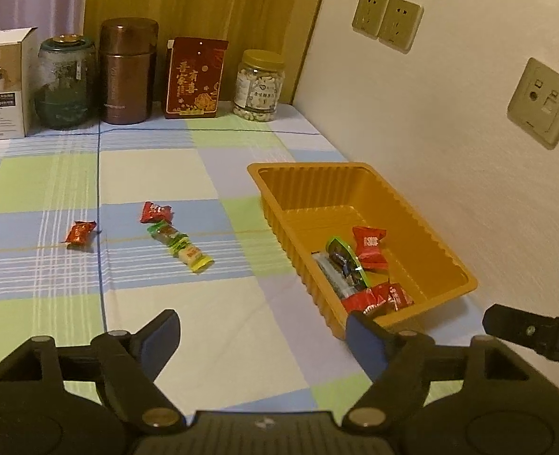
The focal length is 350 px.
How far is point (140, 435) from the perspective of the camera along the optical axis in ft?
0.18

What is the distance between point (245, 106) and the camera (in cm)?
70.3

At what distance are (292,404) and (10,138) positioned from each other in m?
0.62

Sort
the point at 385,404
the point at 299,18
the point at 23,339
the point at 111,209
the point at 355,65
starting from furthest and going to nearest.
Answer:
the point at 299,18 > the point at 355,65 > the point at 111,209 > the point at 23,339 > the point at 385,404

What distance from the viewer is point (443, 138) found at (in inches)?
18.97

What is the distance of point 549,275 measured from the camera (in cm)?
34.4

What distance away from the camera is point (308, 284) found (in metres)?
0.39

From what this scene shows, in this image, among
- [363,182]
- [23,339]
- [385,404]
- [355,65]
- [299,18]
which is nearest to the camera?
[385,404]

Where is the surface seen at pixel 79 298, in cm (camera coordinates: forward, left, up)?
(31.6, 20.5, -7.2)

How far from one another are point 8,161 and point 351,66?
0.65 meters

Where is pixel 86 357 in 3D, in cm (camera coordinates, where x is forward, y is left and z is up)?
(8.2, 5.3, -3.6)

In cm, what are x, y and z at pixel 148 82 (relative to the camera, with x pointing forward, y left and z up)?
(58.9, 24.2, 27.2)

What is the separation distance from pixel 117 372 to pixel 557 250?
462 mm

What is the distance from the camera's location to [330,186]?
0.52m

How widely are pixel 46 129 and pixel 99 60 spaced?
16.0 centimetres

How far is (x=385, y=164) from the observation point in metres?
0.60

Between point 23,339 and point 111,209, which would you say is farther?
point 111,209

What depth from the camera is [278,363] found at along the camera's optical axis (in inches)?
12.67

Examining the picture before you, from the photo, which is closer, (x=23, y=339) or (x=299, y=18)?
(x=23, y=339)

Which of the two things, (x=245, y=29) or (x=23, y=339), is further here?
(x=245, y=29)

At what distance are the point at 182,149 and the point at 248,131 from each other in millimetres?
158

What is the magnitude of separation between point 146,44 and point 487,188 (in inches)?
23.46

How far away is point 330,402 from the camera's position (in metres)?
0.30
